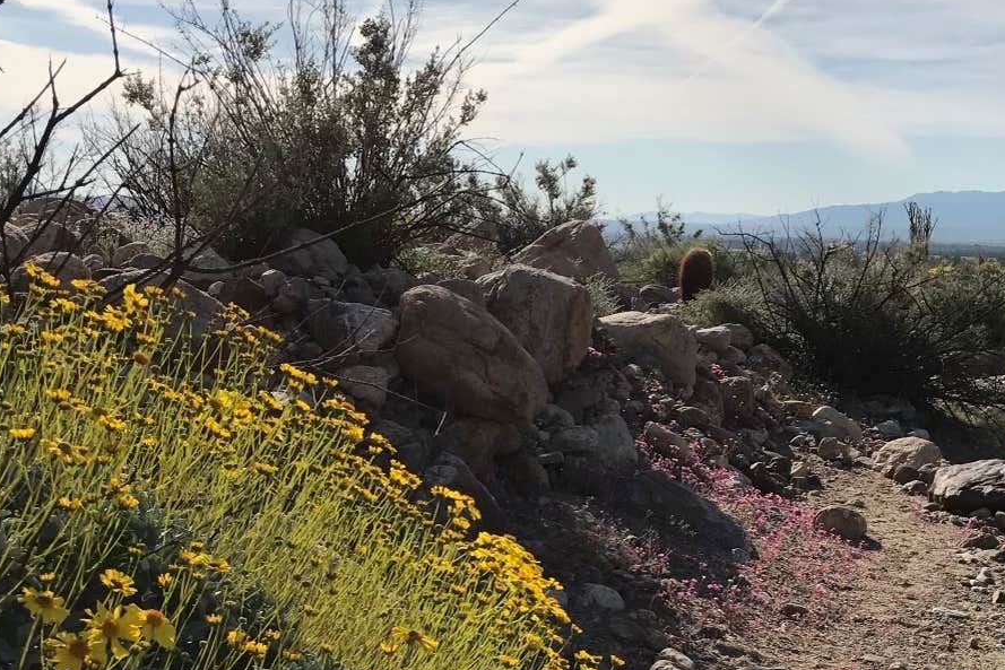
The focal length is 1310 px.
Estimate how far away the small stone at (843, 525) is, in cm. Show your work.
Edges: (814, 514), (868, 534)
Actual size ≈ 39.3 cm
Size in pixels = sqrt((868 - 814)^2 + (534 - 514)^2) = 58 px
Distance = focal length * actual size / size in pixels = 1310 * 39.3 / 58 = 887.6 cm
